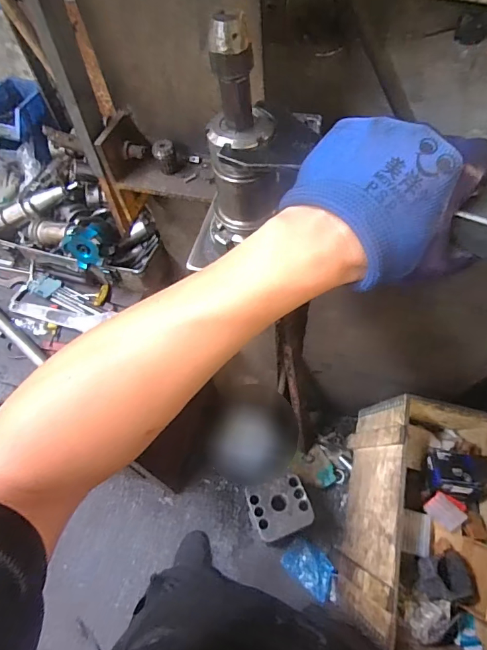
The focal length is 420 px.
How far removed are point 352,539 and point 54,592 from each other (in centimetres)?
87.1

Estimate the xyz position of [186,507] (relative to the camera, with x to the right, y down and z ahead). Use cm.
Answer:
(-18.2, 58.6, 136.1)

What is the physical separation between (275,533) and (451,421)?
0.56m

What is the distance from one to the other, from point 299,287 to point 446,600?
1.03 metres

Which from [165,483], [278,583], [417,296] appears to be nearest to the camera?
[417,296]

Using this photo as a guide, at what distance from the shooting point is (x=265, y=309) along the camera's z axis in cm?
25.2

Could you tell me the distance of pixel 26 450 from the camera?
234mm

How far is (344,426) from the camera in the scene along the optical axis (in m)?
1.41

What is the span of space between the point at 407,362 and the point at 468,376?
0.12m

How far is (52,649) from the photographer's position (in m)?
1.17

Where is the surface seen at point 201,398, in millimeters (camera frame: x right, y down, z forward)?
(-141, 245, 1402)

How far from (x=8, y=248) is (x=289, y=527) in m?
0.97

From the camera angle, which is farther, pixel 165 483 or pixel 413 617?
pixel 165 483

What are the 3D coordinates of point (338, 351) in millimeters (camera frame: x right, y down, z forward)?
(238, 66, 1036)

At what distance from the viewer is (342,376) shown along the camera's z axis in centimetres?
113.7

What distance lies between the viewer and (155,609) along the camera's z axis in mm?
562

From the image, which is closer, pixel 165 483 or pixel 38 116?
pixel 38 116

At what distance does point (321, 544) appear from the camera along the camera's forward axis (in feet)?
4.14

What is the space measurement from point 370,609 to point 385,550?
13.3 centimetres

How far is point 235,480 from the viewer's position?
4.569ft

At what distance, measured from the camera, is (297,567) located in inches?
48.80

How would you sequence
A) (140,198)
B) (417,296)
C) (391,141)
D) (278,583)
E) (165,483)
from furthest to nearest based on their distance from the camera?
(165,483)
(278,583)
(417,296)
(140,198)
(391,141)

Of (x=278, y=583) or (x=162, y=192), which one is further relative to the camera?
(x=278, y=583)
